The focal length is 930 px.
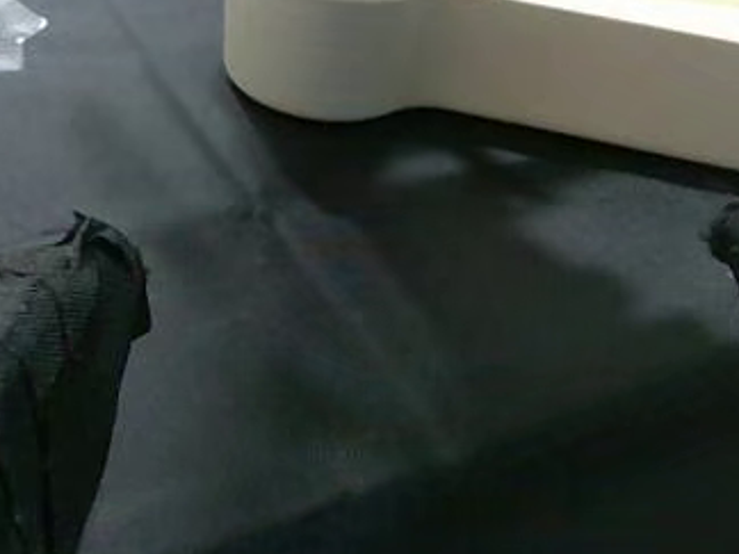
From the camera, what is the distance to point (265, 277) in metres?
0.192

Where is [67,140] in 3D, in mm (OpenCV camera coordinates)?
(-72, -33, 218)

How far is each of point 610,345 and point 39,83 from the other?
0.153 metres

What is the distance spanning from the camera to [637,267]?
21.5 centimetres

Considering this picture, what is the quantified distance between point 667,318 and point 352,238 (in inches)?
2.78

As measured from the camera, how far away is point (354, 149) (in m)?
0.233

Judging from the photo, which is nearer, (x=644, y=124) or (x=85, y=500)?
(x=85, y=500)

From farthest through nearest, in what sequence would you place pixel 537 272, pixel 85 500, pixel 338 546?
pixel 537 272, pixel 338 546, pixel 85 500

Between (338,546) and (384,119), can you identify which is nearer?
(338,546)

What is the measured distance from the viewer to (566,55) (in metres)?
0.232

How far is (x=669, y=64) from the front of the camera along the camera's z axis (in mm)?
228

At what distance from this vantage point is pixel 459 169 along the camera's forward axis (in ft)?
0.764

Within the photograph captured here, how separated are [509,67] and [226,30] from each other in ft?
0.243

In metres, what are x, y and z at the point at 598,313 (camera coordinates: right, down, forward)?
(0.049, 0.007, 0.202)

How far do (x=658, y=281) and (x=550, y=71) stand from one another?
0.201 feet

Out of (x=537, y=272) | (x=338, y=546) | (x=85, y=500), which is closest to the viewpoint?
(x=85, y=500)

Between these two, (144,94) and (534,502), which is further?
(144,94)

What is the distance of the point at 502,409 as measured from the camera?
181 mm

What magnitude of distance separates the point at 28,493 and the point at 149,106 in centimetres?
17.4

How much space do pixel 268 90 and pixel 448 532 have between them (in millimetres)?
119

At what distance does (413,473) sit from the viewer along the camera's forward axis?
170 millimetres

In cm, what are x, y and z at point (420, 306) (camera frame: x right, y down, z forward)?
(1.0, 0.6, 19.3)

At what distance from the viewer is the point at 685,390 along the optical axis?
0.640 ft
